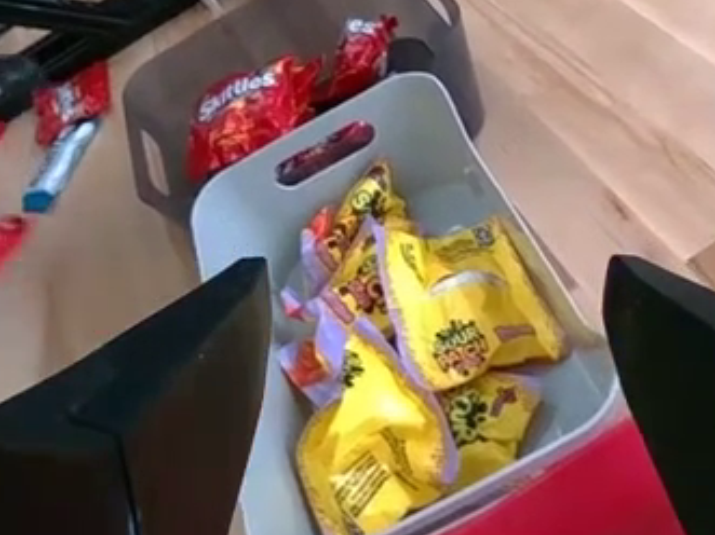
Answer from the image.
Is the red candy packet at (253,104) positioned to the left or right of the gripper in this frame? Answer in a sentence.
The side of the gripper that the red candy packet at (253,104) is on is the left.
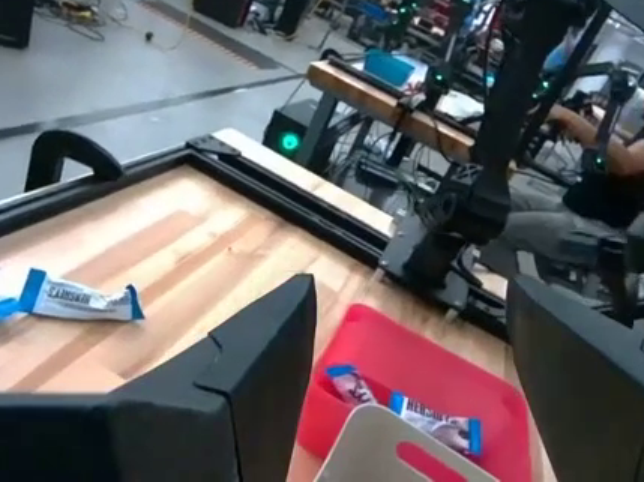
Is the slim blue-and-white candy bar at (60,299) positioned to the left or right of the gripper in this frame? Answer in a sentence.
The side of the gripper that the slim blue-and-white candy bar at (60,299) is on is the left.
